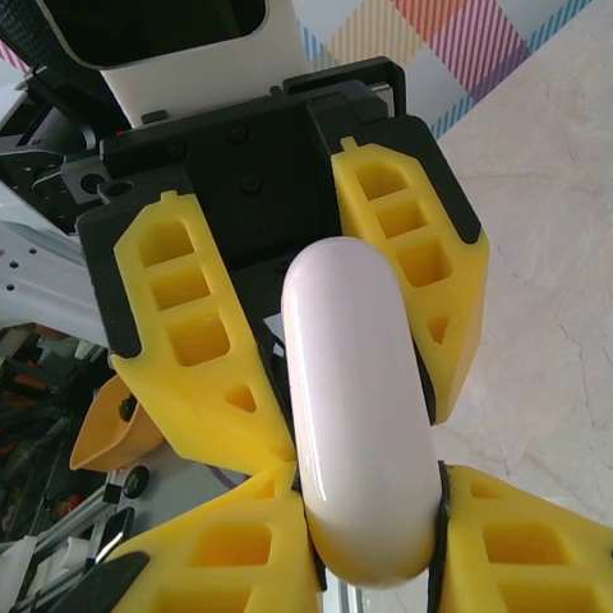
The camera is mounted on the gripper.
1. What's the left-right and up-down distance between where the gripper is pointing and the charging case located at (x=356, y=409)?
left 0.3 cm and up 2.6 cm
